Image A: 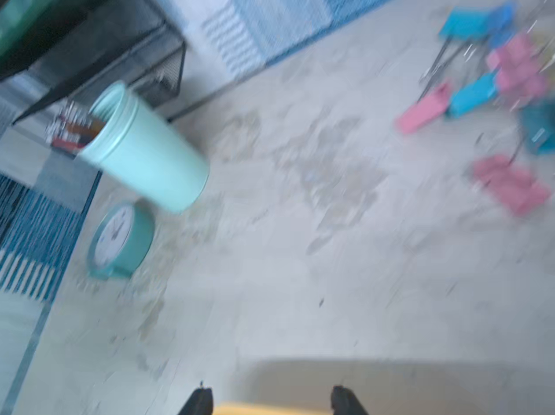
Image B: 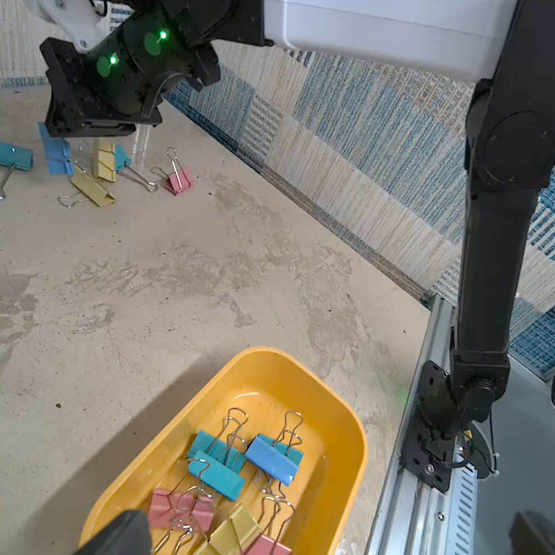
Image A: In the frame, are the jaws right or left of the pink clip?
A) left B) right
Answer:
A) left
